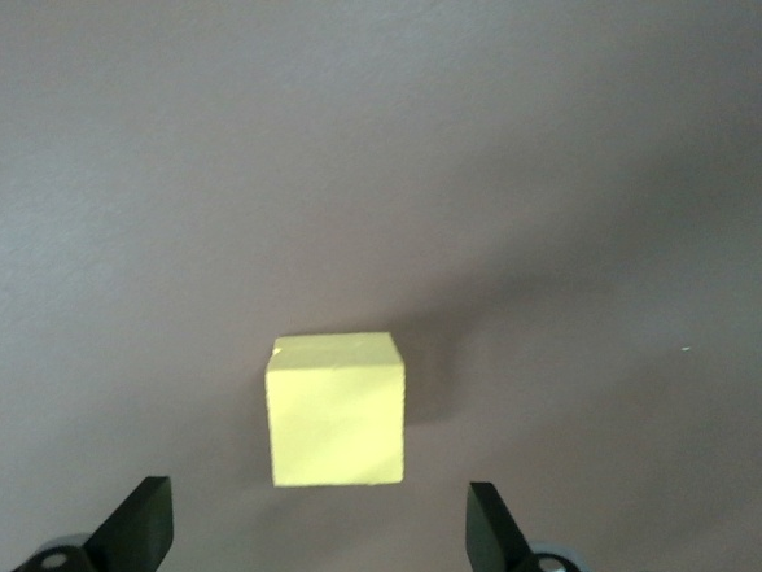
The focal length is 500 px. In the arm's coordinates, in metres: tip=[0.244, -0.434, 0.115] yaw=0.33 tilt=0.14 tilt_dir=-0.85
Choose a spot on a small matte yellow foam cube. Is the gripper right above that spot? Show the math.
Small matte yellow foam cube: at (334, 385)
Spot straight below the gripper: (321, 424)
Error right in the picture ≈ 0.006 m
Error up in the picture ≈ 0.018 m
Picture right, in the arm's axes = (cos(yaw), sin(yaw)) = (cos(0.33), sin(0.33)) = (0.946, 0.324)
Picture up, in the arm's axes = (-sin(yaw), cos(yaw)) = (-0.324, 0.946)
Move = error right * picture right + error up * picture up = 0.006 * (0.946, 0.324) + 0.018 * (-0.324, 0.946) = (0.000, 0.019) m
Goal = tip + move = (0.244, -0.434) + (0.000, 0.019) = (0.244, -0.415) m
Length of the move = sqrt(0.000^2 + 0.019^2) = 0.019 m
Lined up (within 0.02 m)? 0.019 < 0.02, so yes
